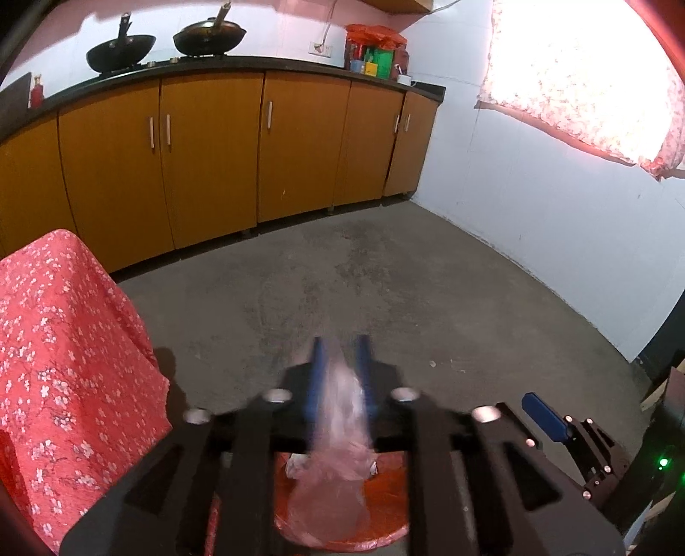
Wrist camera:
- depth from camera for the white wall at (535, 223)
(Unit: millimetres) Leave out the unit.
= 1162
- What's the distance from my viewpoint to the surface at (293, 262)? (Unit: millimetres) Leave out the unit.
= 1043
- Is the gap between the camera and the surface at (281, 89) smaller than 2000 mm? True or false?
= True.
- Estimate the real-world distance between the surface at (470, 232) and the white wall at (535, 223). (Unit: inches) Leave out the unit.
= 17.5
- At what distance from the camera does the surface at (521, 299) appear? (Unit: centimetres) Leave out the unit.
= 108.2
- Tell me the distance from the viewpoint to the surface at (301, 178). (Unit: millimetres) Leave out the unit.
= 1104
